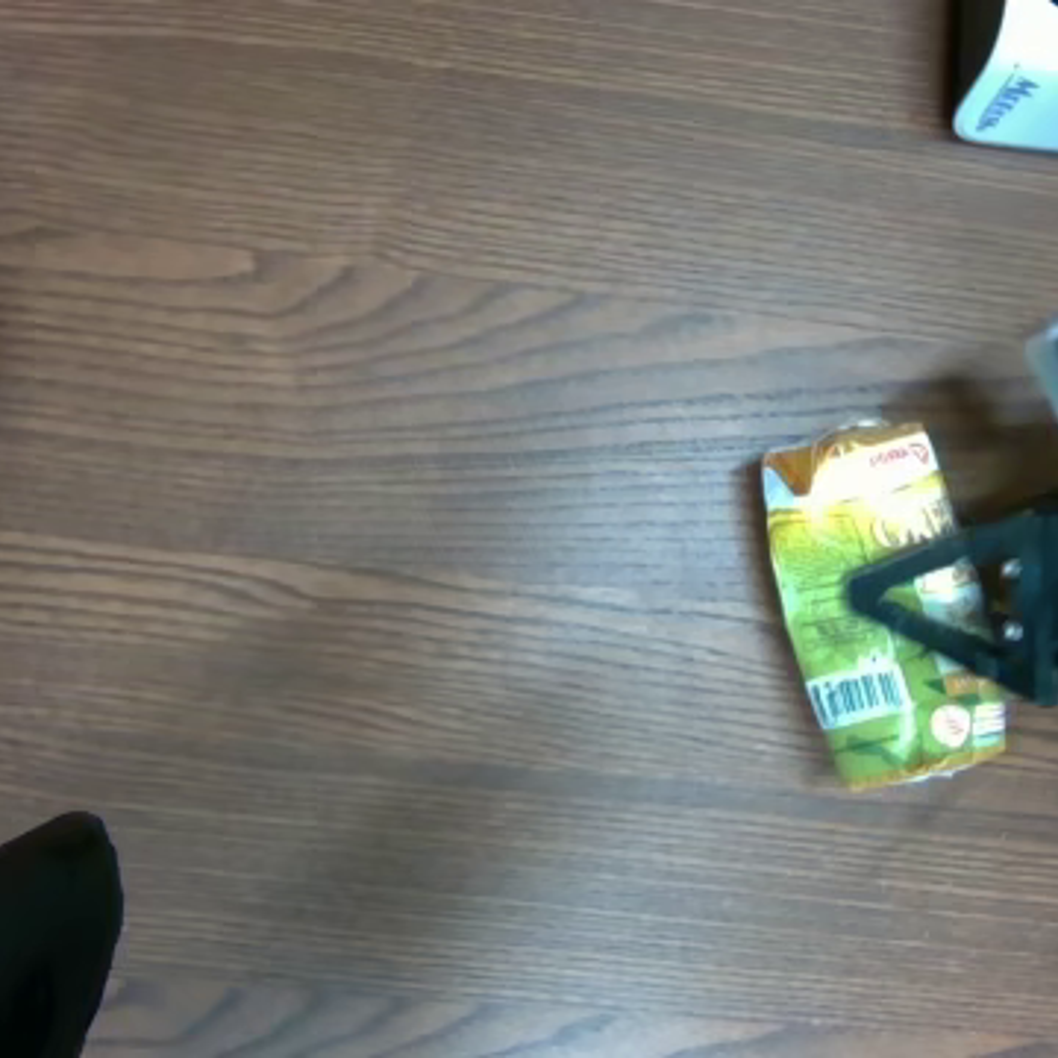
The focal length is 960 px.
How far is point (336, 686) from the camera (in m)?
0.371
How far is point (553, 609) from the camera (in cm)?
38.1
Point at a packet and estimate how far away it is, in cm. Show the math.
Location: (909, 715)
Edges: (831, 432), (926, 778)
Apparent span = √((926 - 831)² + (778 - 432)²) = 359 px
Real span ≈ 13.2 cm
Distance from the camera = focal length × real span / apparent span = 960 × 13.2 / 359 = 35.3 cm
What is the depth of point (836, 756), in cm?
35.6
